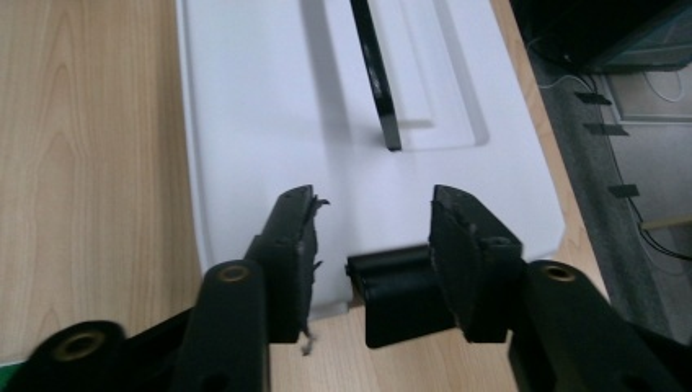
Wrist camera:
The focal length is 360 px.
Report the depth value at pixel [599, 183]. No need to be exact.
126 centimeters.
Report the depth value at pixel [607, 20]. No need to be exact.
115 centimeters.
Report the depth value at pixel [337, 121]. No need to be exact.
16 centimeters.
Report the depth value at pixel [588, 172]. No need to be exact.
126 centimeters.
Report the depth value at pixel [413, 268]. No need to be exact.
14 centimeters.
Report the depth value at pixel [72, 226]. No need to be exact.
25 centimeters.
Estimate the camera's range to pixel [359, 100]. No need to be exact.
17 centimeters.
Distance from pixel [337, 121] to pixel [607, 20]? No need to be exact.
142 centimeters.
